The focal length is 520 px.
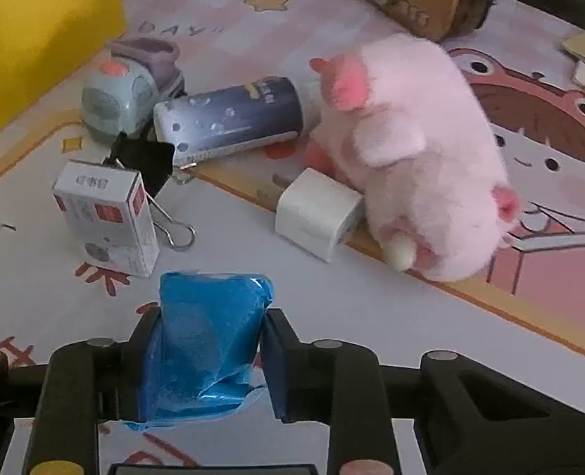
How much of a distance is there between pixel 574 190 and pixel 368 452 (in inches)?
10.53

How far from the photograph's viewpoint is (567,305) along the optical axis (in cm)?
22.6

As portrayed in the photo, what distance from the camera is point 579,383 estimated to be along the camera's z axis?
0.659ft

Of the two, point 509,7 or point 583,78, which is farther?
point 509,7

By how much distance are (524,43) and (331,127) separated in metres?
0.264

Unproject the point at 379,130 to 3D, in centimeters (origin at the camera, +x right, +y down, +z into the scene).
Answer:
(3.4, -4.0, 19.8)

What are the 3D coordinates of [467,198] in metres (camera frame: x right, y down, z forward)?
(0.068, -0.014, 0.196)

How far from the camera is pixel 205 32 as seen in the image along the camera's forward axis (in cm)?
35.3

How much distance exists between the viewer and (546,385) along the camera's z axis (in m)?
0.200

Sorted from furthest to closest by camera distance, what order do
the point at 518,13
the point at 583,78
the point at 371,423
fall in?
the point at 518,13
the point at 583,78
the point at 371,423

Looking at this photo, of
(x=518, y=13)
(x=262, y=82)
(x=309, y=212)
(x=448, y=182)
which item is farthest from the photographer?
(x=518, y=13)

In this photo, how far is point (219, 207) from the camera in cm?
24.7

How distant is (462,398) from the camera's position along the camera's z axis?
8.0cm

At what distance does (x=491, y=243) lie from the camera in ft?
0.665

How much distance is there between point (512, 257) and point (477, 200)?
0.063m

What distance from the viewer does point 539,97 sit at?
1.097 ft

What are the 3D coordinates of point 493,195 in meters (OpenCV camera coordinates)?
(0.081, -0.015, 0.200)

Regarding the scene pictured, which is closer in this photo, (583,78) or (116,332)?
(116,332)

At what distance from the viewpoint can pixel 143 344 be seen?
3.92 inches

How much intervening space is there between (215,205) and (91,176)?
0.256 ft

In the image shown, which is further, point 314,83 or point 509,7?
point 509,7

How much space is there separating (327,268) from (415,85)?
8.6cm

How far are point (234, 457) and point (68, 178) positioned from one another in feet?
0.385
